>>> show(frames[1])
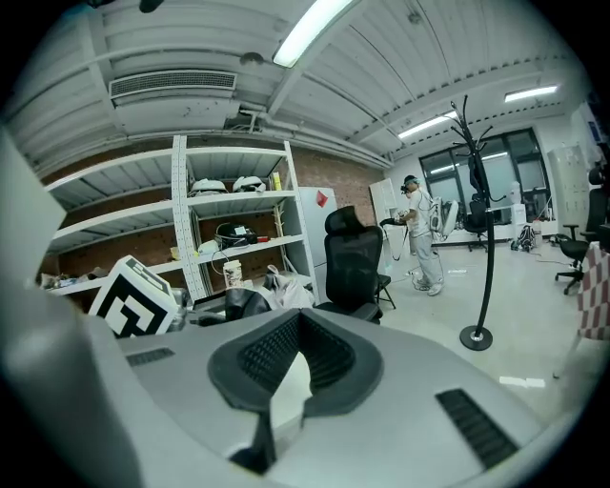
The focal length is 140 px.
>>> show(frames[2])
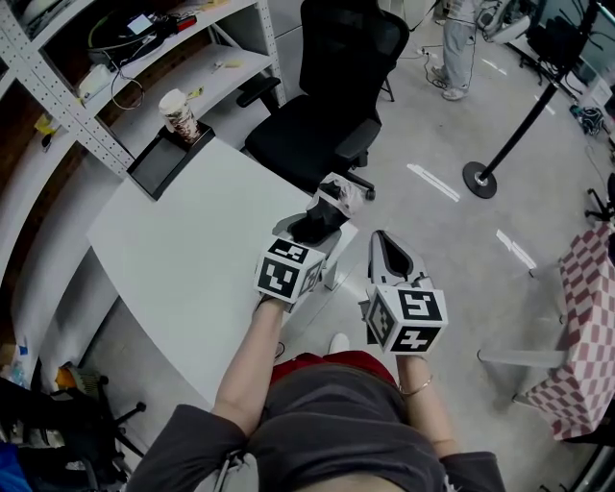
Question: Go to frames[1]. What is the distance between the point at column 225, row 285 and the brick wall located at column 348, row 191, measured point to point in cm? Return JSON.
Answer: {"estimate_cm": 267}

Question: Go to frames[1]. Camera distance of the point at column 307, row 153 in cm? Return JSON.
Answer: {"estimate_cm": 227}

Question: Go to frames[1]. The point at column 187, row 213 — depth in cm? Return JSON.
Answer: {"estimate_cm": 83}

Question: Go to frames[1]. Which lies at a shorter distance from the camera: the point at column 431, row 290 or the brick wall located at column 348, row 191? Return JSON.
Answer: {"estimate": "point at column 431, row 290"}

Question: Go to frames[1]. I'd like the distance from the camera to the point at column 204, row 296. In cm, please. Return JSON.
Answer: {"estimate_cm": 85}

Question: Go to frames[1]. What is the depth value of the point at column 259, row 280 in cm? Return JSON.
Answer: {"estimate_cm": 148}

